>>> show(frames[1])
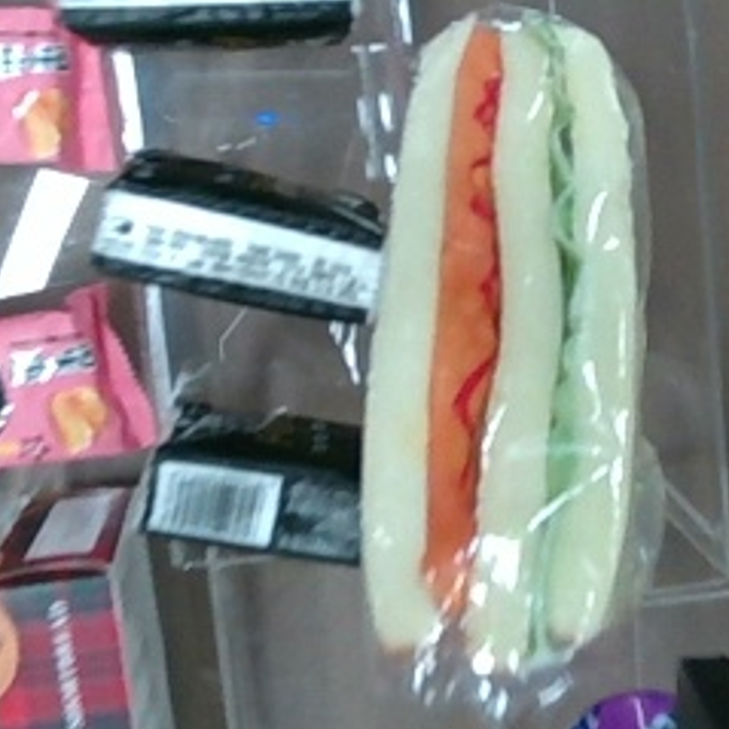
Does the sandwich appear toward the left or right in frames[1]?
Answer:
right
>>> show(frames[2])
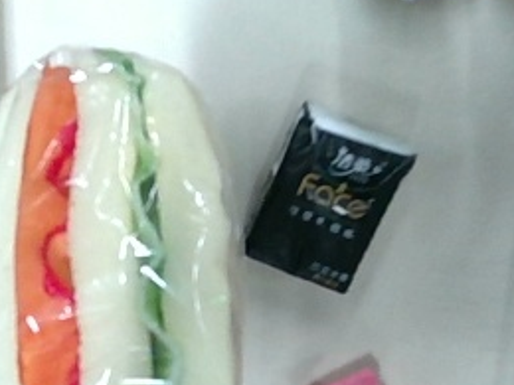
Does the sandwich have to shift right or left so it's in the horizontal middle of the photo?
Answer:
right
